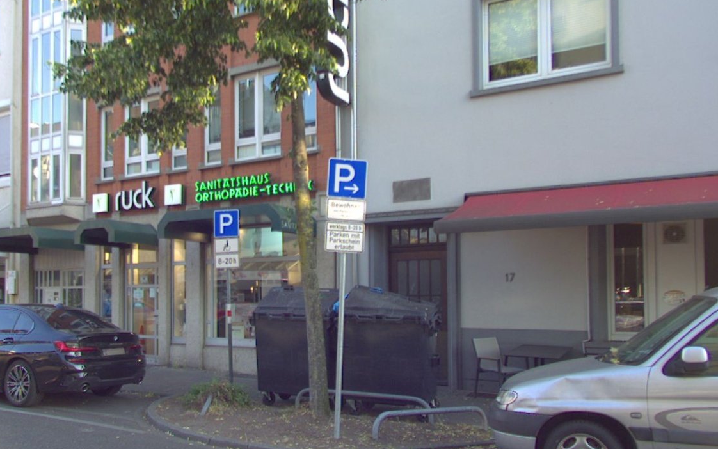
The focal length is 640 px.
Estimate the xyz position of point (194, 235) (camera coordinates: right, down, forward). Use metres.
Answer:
(-3.16, 0.18, 12.06)

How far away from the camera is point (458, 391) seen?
1028cm

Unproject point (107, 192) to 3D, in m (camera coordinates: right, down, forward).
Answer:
(-5.65, -0.72, 13.77)

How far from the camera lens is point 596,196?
29.5 ft

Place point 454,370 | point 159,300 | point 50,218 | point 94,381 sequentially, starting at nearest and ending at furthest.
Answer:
1. point 94,381
2. point 454,370
3. point 159,300
4. point 50,218

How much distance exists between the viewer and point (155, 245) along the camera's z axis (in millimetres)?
12883

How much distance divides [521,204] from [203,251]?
20.7 feet

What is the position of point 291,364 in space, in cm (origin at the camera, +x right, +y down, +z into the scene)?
(-91, 184, 853)

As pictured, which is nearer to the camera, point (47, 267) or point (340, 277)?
point (340, 277)

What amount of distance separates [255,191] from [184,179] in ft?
6.43

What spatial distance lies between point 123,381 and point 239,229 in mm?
2867

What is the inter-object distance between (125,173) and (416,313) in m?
8.50

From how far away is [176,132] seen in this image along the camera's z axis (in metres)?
7.46

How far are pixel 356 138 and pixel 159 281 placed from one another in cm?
506

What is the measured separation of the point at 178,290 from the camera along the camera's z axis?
13148mm

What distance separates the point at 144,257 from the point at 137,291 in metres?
2.01

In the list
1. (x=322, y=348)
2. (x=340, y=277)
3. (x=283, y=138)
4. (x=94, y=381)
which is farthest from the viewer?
(x=283, y=138)

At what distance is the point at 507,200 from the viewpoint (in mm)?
9713

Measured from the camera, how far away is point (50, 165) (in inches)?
552

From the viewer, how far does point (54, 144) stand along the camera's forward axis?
1403 cm

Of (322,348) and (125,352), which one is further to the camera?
(125,352)

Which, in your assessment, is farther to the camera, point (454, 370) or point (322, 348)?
point (454, 370)

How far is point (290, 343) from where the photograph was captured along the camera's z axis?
8549 mm
